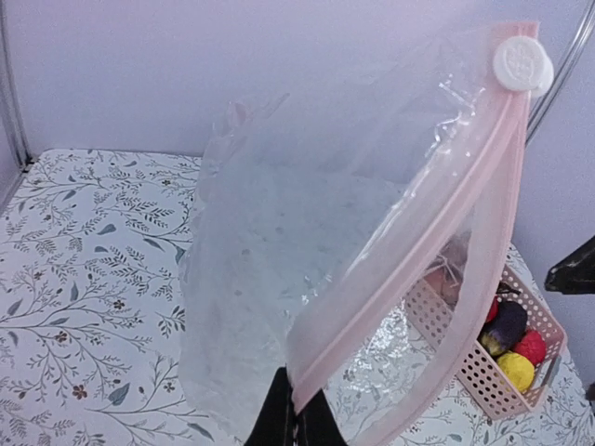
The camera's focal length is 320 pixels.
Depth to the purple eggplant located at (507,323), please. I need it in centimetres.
40.0 centimetres
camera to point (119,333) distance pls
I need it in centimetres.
33.3 centimetres
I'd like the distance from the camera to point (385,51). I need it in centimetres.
51.0 centimetres
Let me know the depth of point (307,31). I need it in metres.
0.469 metres
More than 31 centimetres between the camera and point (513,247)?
yes
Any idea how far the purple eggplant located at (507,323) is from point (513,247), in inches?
14.4 inches
